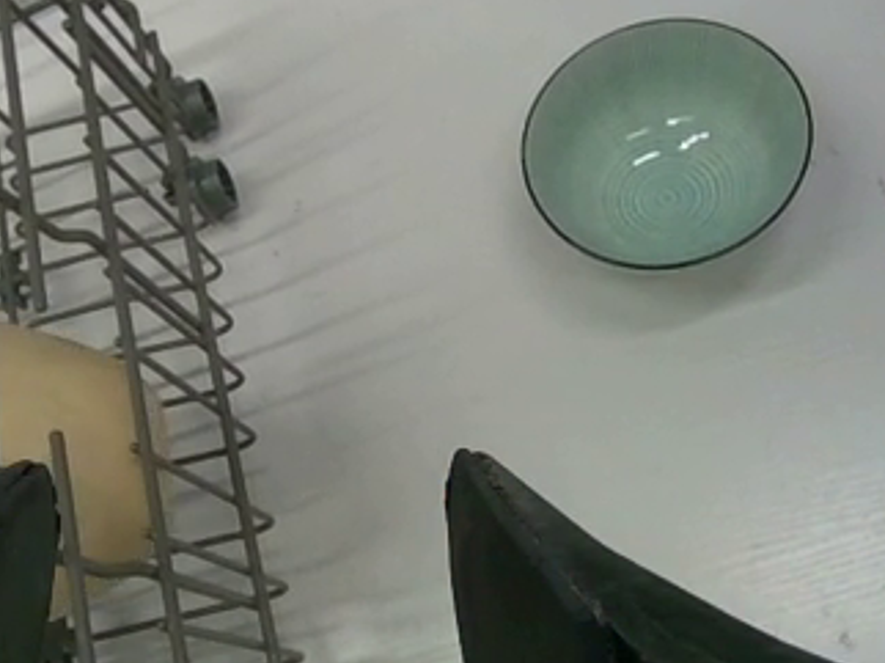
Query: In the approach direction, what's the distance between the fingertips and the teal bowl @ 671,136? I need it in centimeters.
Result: About 29.7 cm
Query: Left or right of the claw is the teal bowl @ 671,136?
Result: Right
